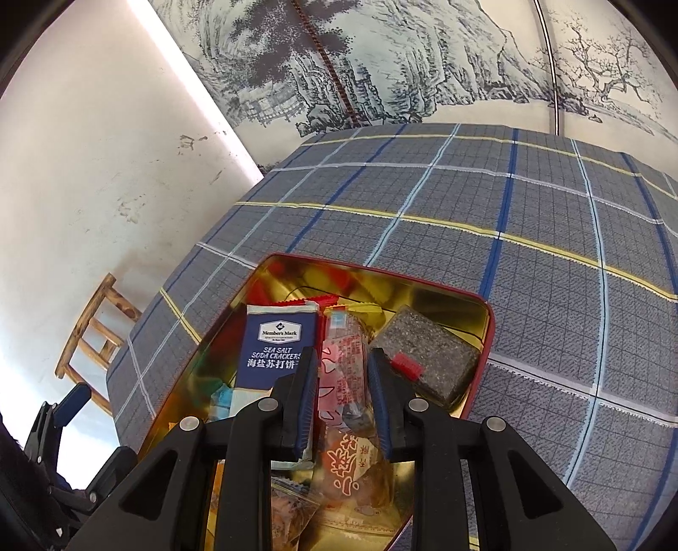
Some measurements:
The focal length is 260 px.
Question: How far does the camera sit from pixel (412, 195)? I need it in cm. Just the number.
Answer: 27

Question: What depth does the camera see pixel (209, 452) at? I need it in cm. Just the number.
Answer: 6

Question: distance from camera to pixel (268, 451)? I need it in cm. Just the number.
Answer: 6

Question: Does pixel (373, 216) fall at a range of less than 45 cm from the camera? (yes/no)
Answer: Yes.

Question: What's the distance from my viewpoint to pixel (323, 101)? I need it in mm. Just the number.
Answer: 562

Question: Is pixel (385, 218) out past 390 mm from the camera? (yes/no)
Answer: No.

